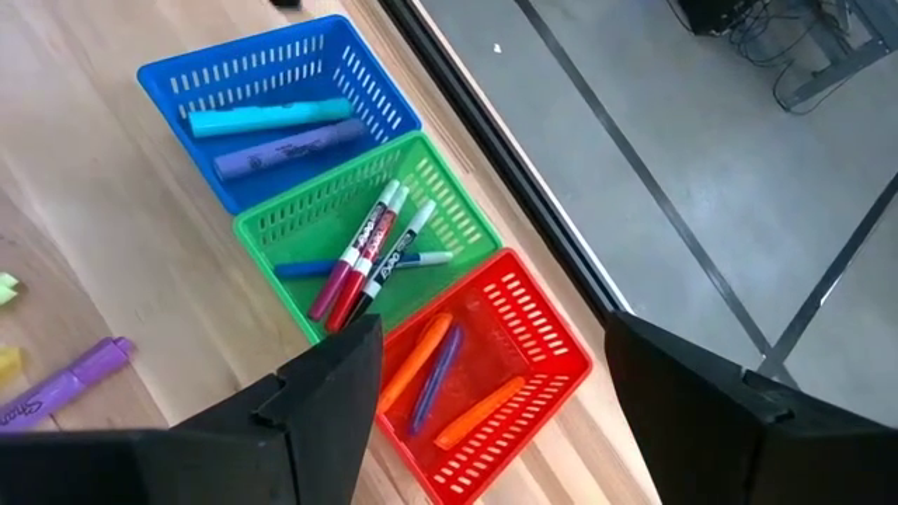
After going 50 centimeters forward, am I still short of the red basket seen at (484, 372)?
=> no
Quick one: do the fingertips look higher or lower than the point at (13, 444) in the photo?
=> higher
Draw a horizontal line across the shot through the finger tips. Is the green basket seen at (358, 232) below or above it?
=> above
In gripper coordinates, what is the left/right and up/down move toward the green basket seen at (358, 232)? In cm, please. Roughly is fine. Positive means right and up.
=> -8, -5
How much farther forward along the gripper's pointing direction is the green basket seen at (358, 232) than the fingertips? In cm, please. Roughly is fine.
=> 23
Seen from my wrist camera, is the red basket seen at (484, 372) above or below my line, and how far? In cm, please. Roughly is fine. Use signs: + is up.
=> -16
